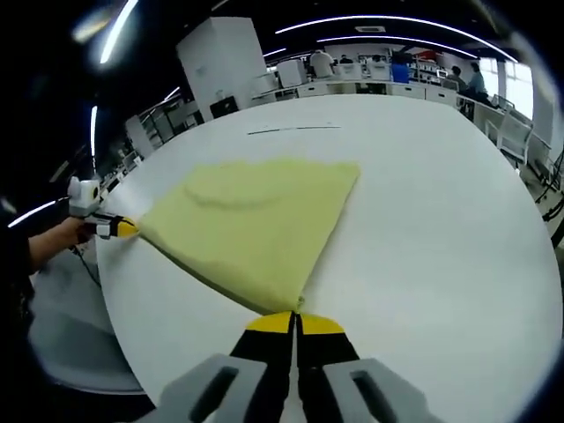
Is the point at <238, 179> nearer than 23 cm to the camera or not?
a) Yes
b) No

b)

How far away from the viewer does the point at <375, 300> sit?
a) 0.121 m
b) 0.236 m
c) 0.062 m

a)

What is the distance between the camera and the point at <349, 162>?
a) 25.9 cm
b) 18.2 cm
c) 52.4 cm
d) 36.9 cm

a)

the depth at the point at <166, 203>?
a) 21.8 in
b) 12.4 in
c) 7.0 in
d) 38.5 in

b)

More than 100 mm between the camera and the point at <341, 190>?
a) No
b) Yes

b)

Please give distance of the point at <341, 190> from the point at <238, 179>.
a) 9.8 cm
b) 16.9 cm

b)

